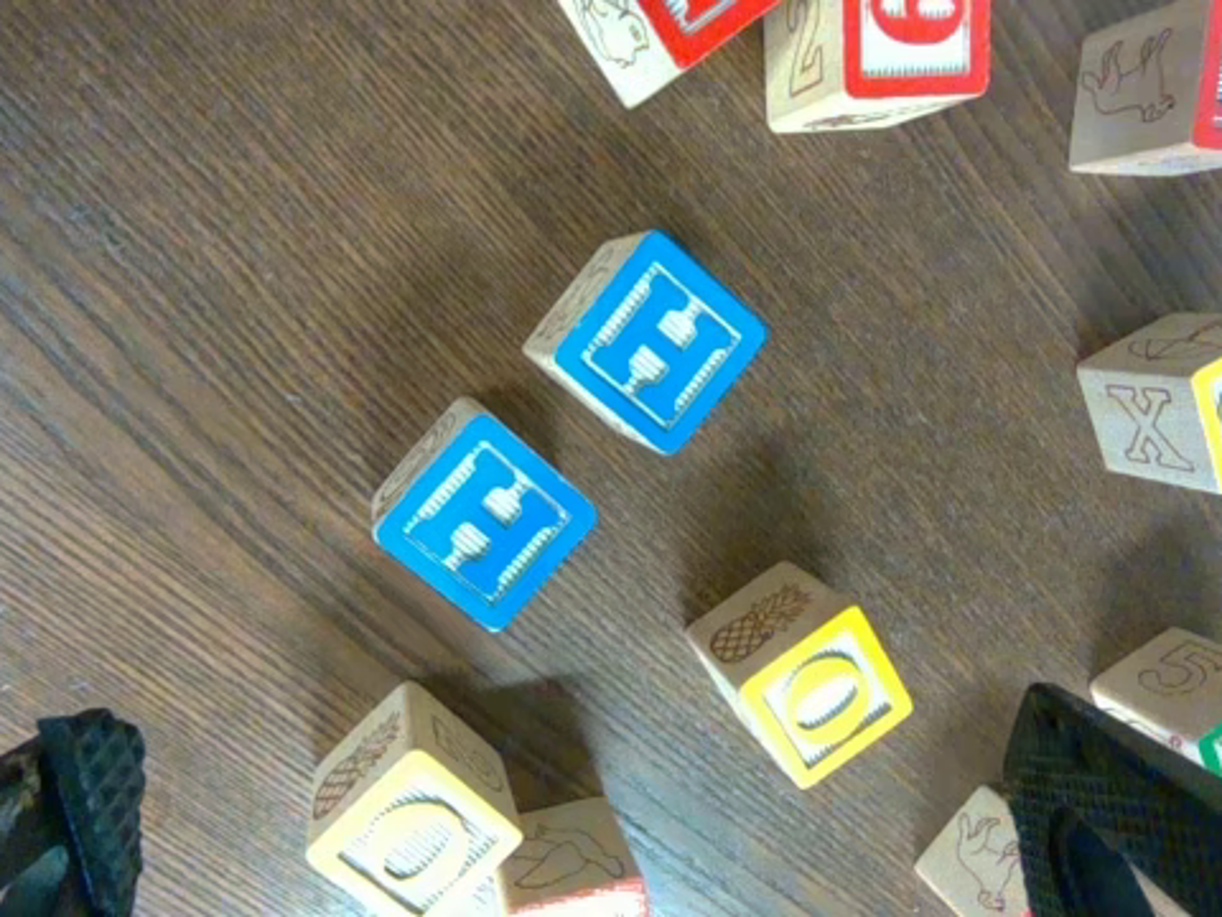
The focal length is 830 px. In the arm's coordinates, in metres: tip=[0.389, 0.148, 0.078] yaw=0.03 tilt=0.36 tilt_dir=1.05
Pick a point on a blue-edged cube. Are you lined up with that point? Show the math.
Blue-edged cube: pixel (482, 518)
Going straight down, the gripper lands at: (483, 598)
Offset right in the image ≈ 0.000 m
Offset up in the image ≈ 0.015 m
Image right, in the arm's axes = (cos(yaw), sin(yaw)) = (cos(0.03), sin(0.03)) = (1.000, 0.030)
Image up, in the arm's axes = (-sin(yaw), cos(yaw)) = (-0.030, 1.000)
Move = offset right × image right + offset up × image up = 0.000 × (1.000, 0.030) + 0.015 × (-0.030, 1.000) = (0.000, 0.015) m
New position = tip + move = (0.389, 0.148) + (0.000, 0.015) = (0.389, 0.163) m
Length of the move = √(0.000² + 0.015²) = 0.015 m
Lined up (within 0.02 m)? 0.015 < 0.02, so yes
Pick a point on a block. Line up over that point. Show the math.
Block: pixel (645, 342)
Going straight down, the gripper lands at: (483, 598)
Offset right in the image ≈ 0.029 m
Offset up in the image ≈ 0.046 m
Image right, in the arm's axes = (cos(yaw), sin(yaw)) = (cos(0.03), sin(0.03)) = (1.000, 0.030)
Image up, in the arm's axes = (-sin(yaw), cos(yaw)) = (-0.030, 1.000)
Move = offset right × image right + offset up × image up = 0.029 × (1.000, 0.030) + 0.046 × (-0.030, 1.000) = (0.028, 0.047) m
New position = tip + move = (0.389, 0.148) + (0.028, 0.047) = (0.417, 0.195) m
Length of the move = √(0.028² + 0.047²) = 0.055 m
Lined up to begin with (within 0.02 m)? 0.055 ≥ 0.02, so no
